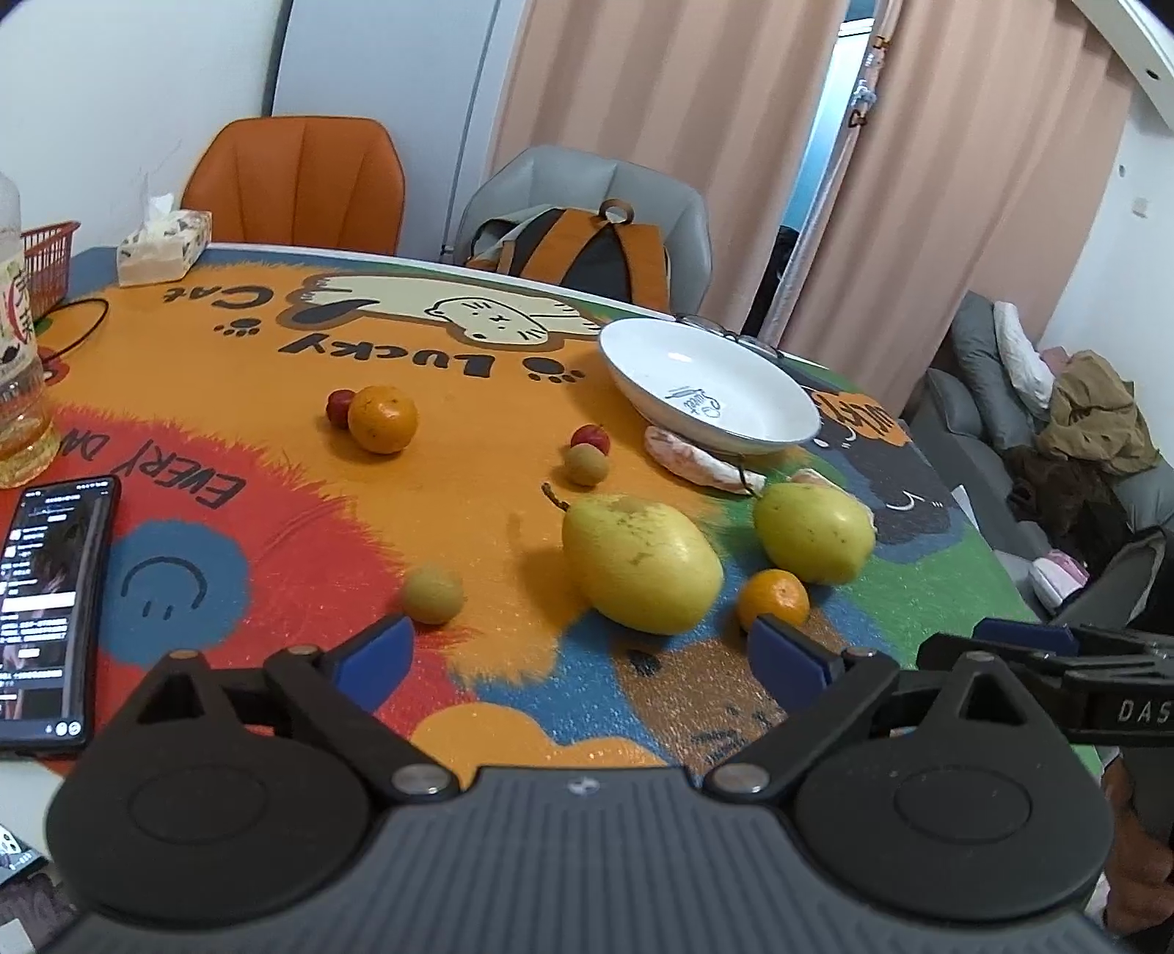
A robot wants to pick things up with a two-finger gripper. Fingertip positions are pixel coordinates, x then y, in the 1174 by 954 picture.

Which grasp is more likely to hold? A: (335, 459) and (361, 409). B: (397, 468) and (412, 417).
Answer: B

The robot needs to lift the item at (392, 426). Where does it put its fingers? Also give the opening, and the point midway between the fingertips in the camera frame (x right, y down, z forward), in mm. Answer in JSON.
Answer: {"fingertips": [[313, 440], [443, 424]], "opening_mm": 86, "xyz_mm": [-126, -35, 322]}

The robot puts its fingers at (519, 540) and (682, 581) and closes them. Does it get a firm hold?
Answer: No

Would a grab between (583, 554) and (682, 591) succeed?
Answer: No

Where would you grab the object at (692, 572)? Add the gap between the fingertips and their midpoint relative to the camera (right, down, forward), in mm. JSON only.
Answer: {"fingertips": [[547, 536], [718, 610]], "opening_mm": 90, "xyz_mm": [24, 40, 258]}

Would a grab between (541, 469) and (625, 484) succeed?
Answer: Yes

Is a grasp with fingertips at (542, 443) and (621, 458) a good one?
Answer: No

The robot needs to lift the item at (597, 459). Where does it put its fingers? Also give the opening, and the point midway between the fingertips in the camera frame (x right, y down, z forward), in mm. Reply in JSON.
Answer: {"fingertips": [[534, 460], [632, 492]], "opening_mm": 65, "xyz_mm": [1, -8, 347]}

